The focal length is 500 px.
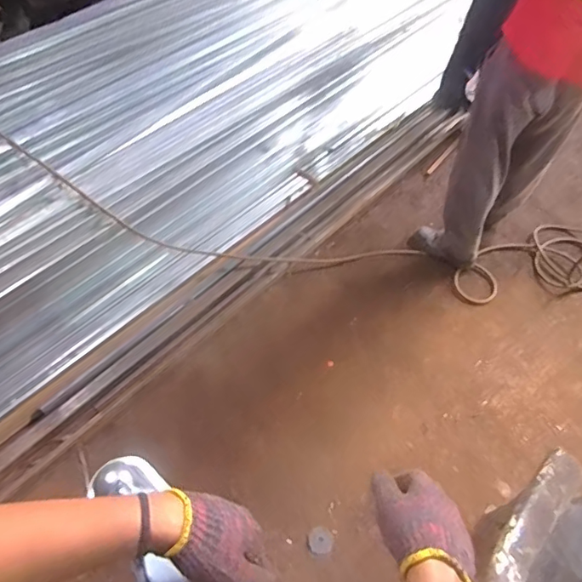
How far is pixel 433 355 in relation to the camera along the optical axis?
6.100ft

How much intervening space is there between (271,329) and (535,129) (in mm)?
1140

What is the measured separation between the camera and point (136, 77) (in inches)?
75.08

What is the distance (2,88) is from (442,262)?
175.0 cm

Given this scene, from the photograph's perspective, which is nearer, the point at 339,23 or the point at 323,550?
the point at 323,550

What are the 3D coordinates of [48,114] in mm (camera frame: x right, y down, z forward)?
(-828, -604, 1712)

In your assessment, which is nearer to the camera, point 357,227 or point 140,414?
point 140,414

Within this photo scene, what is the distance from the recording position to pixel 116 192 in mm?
1679

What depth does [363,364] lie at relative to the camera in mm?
1825

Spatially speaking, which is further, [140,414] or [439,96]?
[439,96]

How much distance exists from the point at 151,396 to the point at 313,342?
605 millimetres

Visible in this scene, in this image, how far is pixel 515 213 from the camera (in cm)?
229.7

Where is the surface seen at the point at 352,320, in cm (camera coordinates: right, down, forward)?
(23.8, 11.3, 192.8)

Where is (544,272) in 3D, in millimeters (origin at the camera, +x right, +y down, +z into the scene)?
(1064, -77, 2098)

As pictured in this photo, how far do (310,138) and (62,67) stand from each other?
3.612 ft

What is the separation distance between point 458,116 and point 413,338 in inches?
55.11

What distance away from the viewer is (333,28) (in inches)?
88.03

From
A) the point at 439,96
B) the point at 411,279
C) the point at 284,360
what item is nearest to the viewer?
the point at 284,360

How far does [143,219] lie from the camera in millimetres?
1824

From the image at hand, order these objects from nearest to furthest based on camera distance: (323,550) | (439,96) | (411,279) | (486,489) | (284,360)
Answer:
(323,550)
(486,489)
(284,360)
(411,279)
(439,96)

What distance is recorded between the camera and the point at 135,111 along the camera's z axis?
6.050ft

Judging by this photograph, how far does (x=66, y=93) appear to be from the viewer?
177.3 centimetres

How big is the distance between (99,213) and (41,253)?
0.714ft
